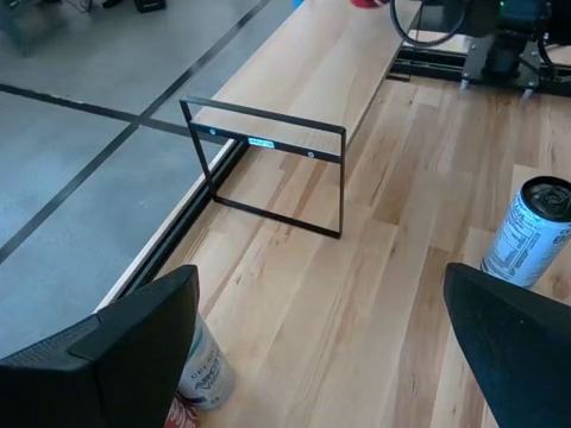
What distance separates the spot at pixel (411, 406) from the camera?
(A) 25.4 cm
(B) 38.0 cm

(B)

What distance separates the spot at pixel (83, 327) from the camera?
(A) 17.4 cm
(B) 7.0 cm
(C) 4.5 cm
(D) 11.1 cm

(B)

What distance separates the spot at pixel (169, 246) from the camera?
(A) 92.6 cm
(B) 52.3 cm
(C) 163.8 cm

(B)

What distance separates the spot at pixel (556, 195) from the camera?
(A) 33.3 cm
(B) 8.7 cm
(C) 65.1 cm
(D) 17.0 cm

(A)

